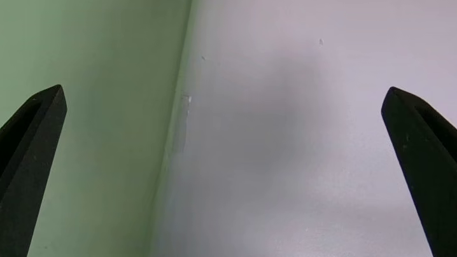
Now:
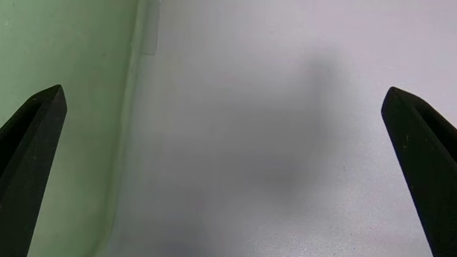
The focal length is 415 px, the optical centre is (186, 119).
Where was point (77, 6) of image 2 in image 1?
[103, 105]
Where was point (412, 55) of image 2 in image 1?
hidden
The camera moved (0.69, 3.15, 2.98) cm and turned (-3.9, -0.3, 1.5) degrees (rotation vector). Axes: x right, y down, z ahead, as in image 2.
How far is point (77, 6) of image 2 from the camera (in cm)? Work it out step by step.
In image 1: (103, 105)
Lens distortion: small
Without the rotation = (103, 105) rotated by (3.9, 0.3, -1.5) degrees = (104, 79)
Parallax in y = 79 − 6 = 73 px
Pixels from centre = 79 − 119 = -40 px
Depth = (focal length × move down − pixels from centre × move ahead) / parallax = (415 × 3.15 − (-40) × 2.98) / 73 = (1307.25 − (-119.2)) / 73 = 1426.45 / 73 = 19.5 cm
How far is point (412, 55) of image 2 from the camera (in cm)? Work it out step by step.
In image 1: hidden, so can't triangulate
Estimated depth ≈ 17.7 cm
